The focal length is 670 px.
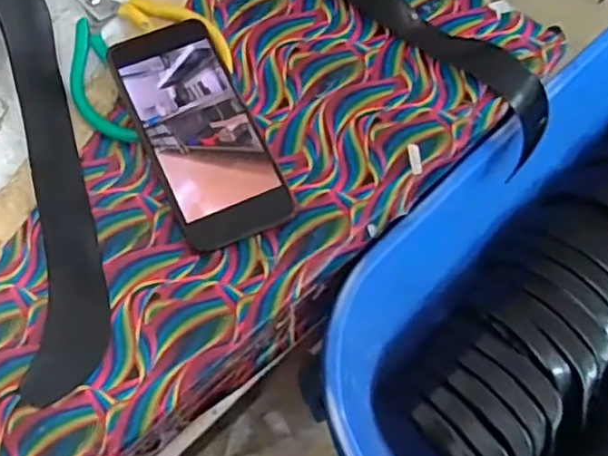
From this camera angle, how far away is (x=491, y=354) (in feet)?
1.901

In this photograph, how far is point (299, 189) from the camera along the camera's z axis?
1.509 ft

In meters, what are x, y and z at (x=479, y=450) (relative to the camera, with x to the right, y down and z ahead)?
(0.127, 0.166, 0.553)

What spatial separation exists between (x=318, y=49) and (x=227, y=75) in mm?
82

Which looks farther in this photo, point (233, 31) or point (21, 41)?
point (233, 31)

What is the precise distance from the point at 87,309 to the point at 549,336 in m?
0.377

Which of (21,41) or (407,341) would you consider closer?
(21,41)

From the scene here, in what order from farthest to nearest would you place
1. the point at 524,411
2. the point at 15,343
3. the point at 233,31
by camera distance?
the point at 524,411 > the point at 233,31 > the point at 15,343

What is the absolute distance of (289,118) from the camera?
1.578 ft

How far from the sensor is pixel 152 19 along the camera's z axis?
18.73 inches

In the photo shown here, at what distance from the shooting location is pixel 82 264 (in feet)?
1.350

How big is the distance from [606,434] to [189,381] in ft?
1.136

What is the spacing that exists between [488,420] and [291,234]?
23.1 centimetres

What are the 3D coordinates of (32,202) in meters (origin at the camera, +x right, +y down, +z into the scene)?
(-0.182, -0.016, 0.422)

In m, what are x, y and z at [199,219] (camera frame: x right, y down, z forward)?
(-0.069, -0.006, 0.427)

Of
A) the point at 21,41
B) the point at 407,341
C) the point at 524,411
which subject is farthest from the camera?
the point at 407,341

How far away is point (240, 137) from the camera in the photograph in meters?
0.450

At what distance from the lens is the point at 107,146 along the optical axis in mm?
449

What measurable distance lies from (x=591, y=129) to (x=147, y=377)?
1.712 feet

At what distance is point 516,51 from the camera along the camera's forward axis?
52.5cm

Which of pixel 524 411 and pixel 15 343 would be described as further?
pixel 524 411

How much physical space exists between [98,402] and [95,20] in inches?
10.91

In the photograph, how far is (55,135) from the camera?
43.8 cm
